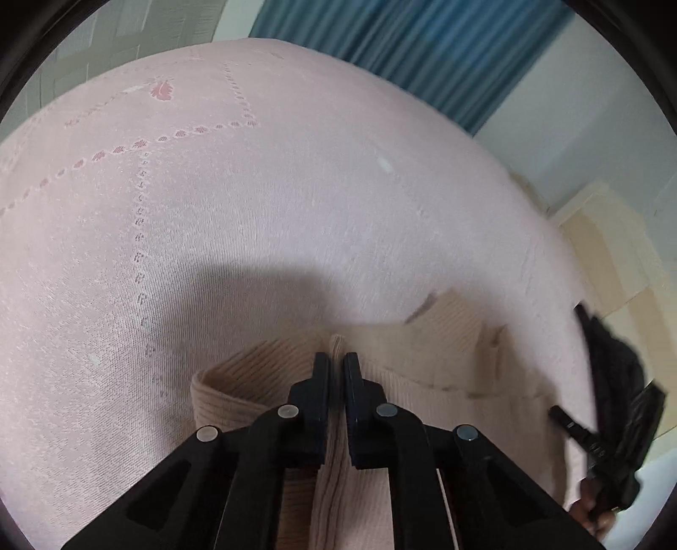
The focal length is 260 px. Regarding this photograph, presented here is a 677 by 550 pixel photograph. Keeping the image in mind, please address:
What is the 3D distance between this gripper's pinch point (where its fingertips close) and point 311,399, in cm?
4.5

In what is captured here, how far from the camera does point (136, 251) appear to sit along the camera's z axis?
0.138 meters

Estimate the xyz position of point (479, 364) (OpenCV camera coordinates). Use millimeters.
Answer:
(134, 65, 207)

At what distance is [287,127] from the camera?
0.293m

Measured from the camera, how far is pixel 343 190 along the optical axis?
10.35 inches

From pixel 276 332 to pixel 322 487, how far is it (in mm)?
95

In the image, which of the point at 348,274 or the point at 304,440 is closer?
the point at 304,440

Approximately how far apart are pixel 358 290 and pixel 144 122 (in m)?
0.321

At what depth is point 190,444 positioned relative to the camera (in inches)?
2.32

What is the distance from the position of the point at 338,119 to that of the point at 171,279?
0.389 m

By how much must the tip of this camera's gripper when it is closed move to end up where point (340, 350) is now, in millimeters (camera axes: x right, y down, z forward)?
(4, -4, 8)

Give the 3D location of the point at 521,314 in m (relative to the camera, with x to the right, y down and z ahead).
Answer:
(0.280, 0.032, 0.315)

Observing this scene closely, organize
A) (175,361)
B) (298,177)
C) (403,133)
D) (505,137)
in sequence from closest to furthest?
(175,361), (298,177), (403,133), (505,137)

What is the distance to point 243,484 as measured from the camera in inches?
1.86

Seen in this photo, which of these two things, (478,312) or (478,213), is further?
(478,213)

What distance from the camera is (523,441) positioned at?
0.626 feet

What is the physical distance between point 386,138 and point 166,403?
50.2cm

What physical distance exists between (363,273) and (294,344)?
9.4 cm

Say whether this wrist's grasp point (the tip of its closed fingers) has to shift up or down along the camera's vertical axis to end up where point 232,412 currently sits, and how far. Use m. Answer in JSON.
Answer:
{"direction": "down", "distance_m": 0.021}

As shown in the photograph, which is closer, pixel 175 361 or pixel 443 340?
pixel 175 361

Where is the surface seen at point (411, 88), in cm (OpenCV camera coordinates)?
(56.4, -148.1, 138.0)

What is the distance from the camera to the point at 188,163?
0.637 feet

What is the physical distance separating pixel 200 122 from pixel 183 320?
252mm

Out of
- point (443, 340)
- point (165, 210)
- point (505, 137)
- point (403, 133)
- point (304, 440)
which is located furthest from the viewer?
point (505, 137)

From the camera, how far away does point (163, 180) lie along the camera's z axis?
173mm

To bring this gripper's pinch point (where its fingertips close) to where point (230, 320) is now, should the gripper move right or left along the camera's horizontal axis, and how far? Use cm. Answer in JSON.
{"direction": "left", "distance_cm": 6.2}

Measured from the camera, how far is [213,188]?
192mm
